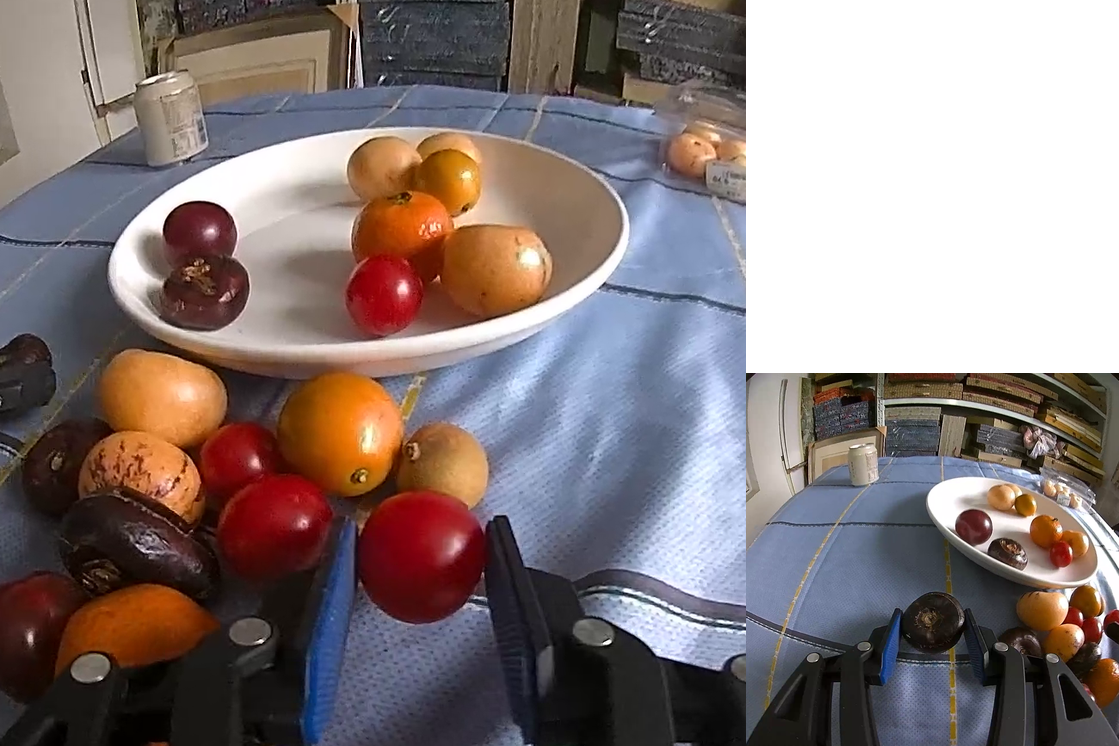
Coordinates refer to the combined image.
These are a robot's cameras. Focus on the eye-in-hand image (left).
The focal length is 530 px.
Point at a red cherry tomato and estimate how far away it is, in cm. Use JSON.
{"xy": [420, 556], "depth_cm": 11.0}
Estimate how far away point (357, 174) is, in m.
0.285
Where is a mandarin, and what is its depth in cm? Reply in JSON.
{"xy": [401, 231], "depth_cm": 20.7}
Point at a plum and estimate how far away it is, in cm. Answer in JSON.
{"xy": [199, 231], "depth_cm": 22.9}
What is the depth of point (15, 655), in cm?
9.2
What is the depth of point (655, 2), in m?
0.874
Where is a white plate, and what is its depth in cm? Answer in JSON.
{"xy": [291, 266], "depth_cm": 25.4}
